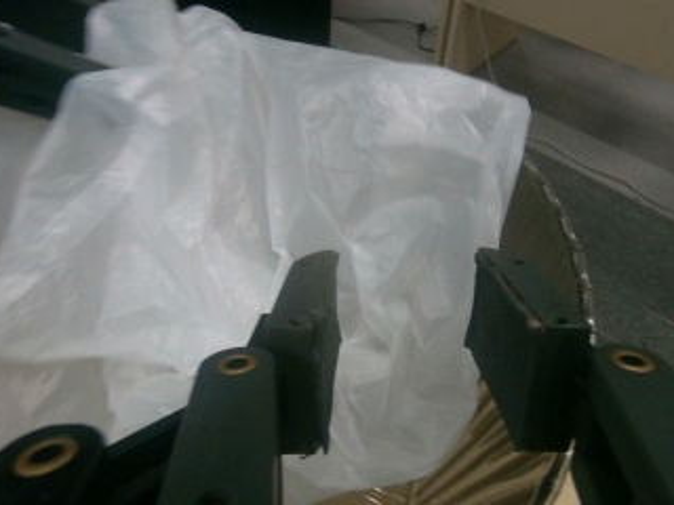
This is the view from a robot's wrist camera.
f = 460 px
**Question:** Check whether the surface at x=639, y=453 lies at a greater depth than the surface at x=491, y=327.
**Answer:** No

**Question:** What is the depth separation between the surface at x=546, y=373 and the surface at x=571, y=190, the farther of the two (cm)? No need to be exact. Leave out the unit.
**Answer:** 129

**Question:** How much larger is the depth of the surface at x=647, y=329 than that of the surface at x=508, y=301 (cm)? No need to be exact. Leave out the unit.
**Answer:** 99

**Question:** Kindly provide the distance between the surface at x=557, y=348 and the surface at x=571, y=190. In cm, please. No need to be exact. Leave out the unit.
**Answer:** 147

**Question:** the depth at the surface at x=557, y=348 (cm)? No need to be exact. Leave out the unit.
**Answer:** 7

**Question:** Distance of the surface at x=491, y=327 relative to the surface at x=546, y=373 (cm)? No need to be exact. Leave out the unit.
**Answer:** 2

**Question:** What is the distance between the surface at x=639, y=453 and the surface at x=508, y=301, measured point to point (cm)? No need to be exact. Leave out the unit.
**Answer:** 3

